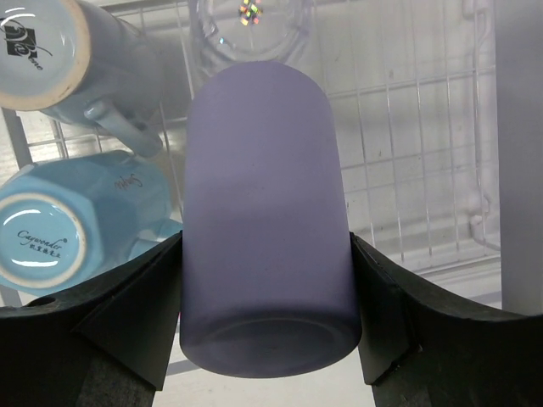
Q1. Say the depth of pixel (52, 220). Measure in centimeters. Roughly is fine.
A1. Close to 16 centimeters.

Q2. Which has the lower depth value, pixel (424, 97) or pixel (161, 75)?
A2. I'd say pixel (161, 75).

Q3. How far back from the lens is pixel (182, 369) (centimeters)? Roughly is fine.
A3. Around 34 centimeters.

Q4. How far apart are pixel (161, 75) and pixel (218, 337) in real space, point to point (centimeters)? Roughly is fine.
A4. I get 23 centimeters.

